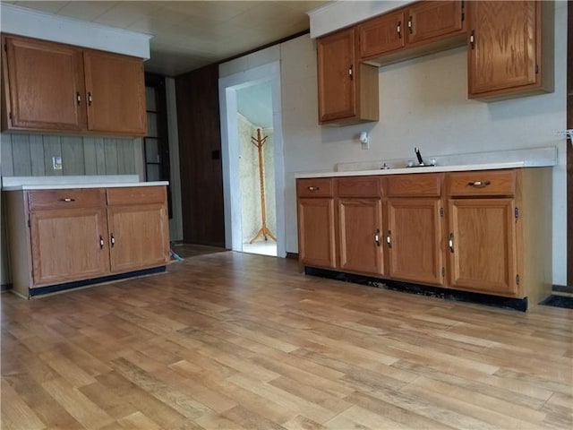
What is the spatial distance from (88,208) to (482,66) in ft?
10.4

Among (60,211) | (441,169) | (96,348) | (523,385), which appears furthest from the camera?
(60,211)

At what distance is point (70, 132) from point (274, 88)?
214cm

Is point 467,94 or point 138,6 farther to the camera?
point 138,6

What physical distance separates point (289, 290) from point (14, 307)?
6.52ft

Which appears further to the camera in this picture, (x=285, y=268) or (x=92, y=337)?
(x=285, y=268)

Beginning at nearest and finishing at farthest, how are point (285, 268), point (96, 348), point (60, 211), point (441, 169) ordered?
point (96, 348), point (441, 169), point (60, 211), point (285, 268)

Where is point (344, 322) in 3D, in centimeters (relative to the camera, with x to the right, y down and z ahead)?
(33, 62, 251)

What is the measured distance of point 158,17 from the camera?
159 inches

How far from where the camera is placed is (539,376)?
5.69 feet

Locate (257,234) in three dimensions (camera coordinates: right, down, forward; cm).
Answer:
(-44, 29, 670)

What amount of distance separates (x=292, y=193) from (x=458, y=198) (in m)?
2.26

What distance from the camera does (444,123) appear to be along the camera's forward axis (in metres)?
3.40

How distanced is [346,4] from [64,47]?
100.0 inches

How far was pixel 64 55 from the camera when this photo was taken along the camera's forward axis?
3.97 metres

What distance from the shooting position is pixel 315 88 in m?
4.44

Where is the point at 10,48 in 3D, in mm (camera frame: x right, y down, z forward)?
(-2302, -1384, 3666)

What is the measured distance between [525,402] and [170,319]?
1.95m

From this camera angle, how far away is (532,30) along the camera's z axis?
8.61ft

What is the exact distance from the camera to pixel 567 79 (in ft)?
9.07

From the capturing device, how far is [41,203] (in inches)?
135

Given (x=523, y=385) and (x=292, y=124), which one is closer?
(x=523, y=385)

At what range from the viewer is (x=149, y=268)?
4.11 meters
